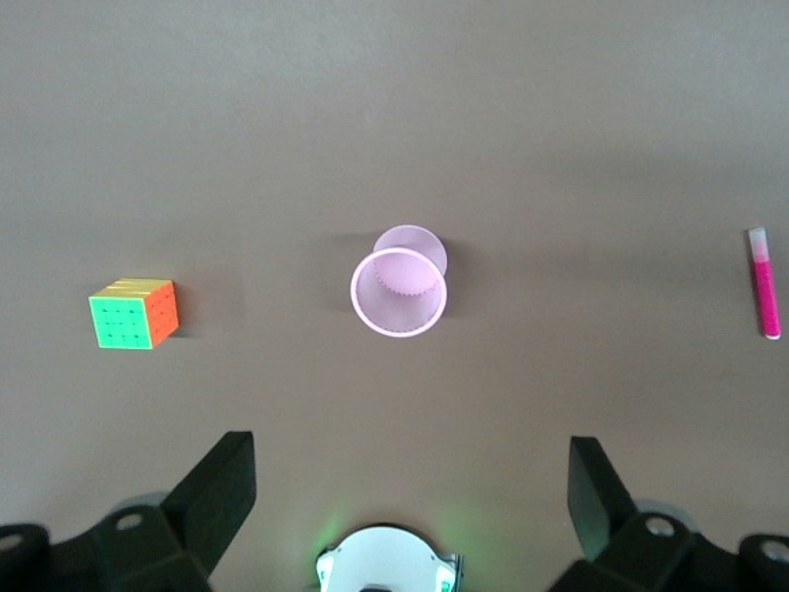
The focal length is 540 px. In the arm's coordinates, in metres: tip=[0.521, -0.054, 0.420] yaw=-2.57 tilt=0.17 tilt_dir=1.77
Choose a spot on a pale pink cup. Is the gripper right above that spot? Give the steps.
Pale pink cup: pixel (400, 291)
Going straight down, the gripper lands at: (460, 225)
Offset right in the picture ≈ -0.067 m
Offset up in the picture ≈ -0.073 m
Picture right, in the arm's axes = (cos(yaw), sin(yaw)) = (cos(-2.57), sin(-2.57)) = (-0.841, -0.541)
Picture up, in the arm's axes = (-sin(yaw), cos(yaw)) = (0.541, -0.841)
Move = offset right × picture right + offset up × picture up = -0.067 × (-0.841, -0.541) + (-0.073) × (0.541, -0.841) = (0.017, 0.098) m
New position = tip + move = (0.521, -0.054) + (0.017, 0.098) = (0.538, 0.044) m
Distance to move = √(0.017² + 0.098²) = 0.099 m
Lined up (within 0.02 m)? 0.099 ≥ 0.02, so no
